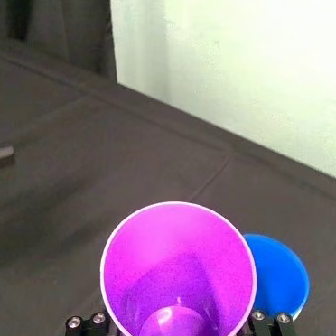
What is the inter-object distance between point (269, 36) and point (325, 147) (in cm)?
24.3

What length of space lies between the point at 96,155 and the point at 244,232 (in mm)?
213

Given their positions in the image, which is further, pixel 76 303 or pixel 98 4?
pixel 98 4

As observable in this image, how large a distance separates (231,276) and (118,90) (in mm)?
476

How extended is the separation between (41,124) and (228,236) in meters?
0.422

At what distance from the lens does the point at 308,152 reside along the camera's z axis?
0.750m

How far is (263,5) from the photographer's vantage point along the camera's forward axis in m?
0.657

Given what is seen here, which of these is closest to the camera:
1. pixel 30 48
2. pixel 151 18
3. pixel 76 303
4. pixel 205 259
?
pixel 205 259

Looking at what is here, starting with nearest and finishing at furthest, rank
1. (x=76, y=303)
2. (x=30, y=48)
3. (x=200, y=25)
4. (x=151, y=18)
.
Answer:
1. (x=76, y=303)
2. (x=30, y=48)
3. (x=200, y=25)
4. (x=151, y=18)

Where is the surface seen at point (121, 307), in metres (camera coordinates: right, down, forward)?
(-0.022, 0.066, 0.166)

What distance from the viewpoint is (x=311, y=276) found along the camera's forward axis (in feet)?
1.110

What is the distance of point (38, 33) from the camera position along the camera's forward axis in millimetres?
813

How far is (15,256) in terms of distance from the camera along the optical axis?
34.6cm

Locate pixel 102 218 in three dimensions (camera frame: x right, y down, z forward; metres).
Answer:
(-0.072, 0.055, 0.387)

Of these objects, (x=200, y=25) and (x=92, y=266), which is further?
(x=200, y=25)

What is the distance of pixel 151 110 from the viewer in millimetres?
546

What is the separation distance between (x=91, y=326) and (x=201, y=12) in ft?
2.371

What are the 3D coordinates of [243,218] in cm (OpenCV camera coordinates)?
(8.2, 5.5, 39.1)

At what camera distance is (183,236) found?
17.2 centimetres

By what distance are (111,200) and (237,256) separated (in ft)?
0.873

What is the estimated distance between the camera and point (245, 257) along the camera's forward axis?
15.3 centimetres

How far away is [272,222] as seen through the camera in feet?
1.267

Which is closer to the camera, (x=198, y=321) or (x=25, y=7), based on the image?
(x=198, y=321)
